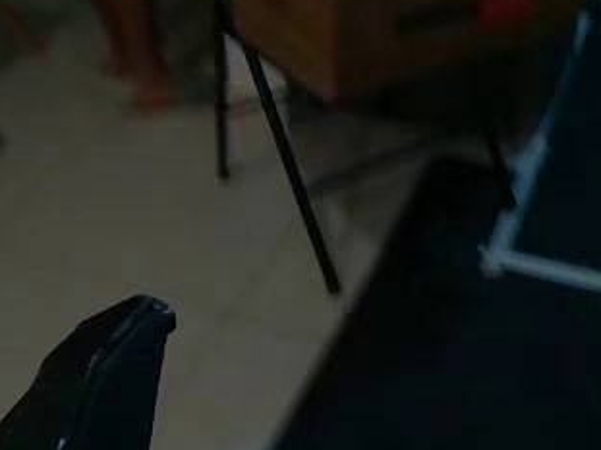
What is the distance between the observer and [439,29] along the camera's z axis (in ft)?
3.417

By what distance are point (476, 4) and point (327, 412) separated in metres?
0.592

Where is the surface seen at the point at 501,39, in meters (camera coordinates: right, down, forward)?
(0.287, -0.264, 1.111)

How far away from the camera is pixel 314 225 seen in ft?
4.190

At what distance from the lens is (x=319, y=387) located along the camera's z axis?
1142mm

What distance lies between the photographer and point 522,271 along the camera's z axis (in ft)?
4.282

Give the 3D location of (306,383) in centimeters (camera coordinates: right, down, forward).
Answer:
(1.0, 22.9, 115.2)

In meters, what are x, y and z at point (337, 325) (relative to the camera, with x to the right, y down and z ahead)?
(0.059, 0.157, 1.245)

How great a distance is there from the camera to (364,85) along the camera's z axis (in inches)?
40.66

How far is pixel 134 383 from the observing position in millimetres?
93

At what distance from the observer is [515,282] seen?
1.284 meters

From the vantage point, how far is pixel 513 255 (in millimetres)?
1341

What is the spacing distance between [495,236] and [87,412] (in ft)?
4.447

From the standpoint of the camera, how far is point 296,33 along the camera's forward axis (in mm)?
1038
